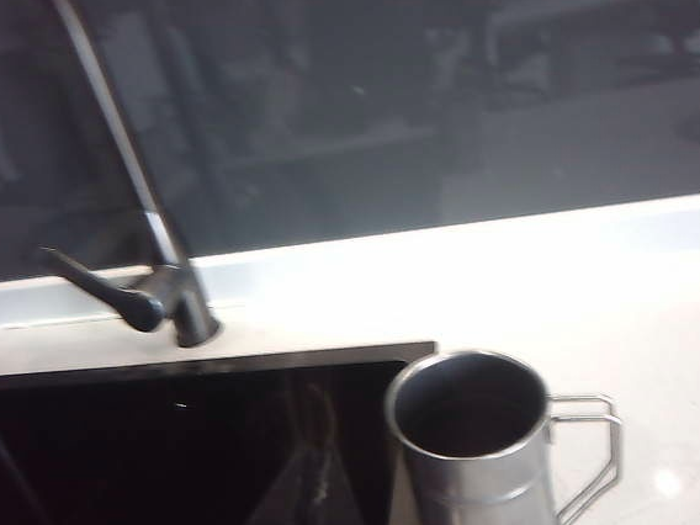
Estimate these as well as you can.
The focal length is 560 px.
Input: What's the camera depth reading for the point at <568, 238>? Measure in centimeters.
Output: 53.5 cm.
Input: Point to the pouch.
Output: Pouch not found.
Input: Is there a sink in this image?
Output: Yes.
